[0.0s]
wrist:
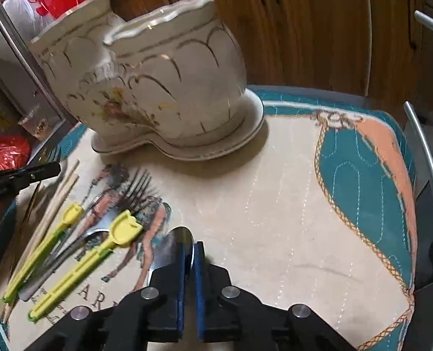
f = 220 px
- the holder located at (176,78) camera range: 4.6 inches
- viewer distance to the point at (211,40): 4.5 inches
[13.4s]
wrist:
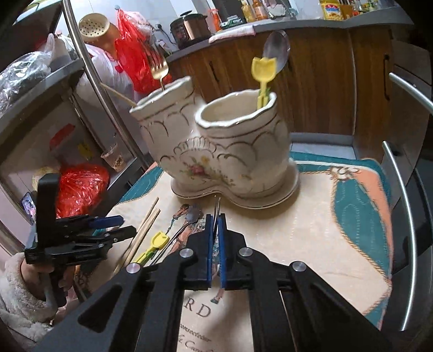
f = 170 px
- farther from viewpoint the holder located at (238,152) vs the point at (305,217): the point at (305,217)
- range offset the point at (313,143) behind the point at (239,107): 31.8 inches
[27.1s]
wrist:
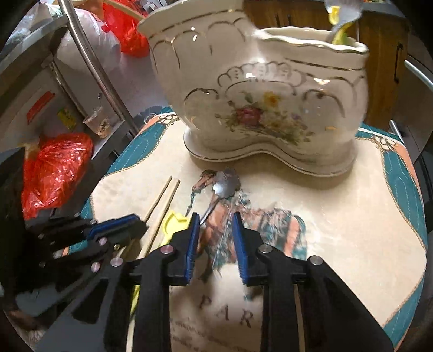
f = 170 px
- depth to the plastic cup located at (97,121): 14.9 inches
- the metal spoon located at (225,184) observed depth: 6.2 inches
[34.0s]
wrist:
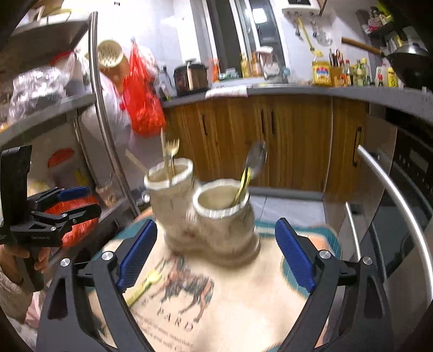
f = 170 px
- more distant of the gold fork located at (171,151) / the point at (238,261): the gold fork located at (171,151)
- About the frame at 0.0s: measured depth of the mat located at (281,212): 5.4 inches
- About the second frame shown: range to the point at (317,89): 28.5 inches
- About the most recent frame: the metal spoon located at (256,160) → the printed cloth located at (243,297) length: 7.9 inches
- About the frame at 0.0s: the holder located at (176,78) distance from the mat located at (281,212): 4.1 inches
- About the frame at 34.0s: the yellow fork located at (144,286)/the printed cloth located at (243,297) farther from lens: the yellow fork
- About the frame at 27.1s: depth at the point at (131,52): 23.7 inches
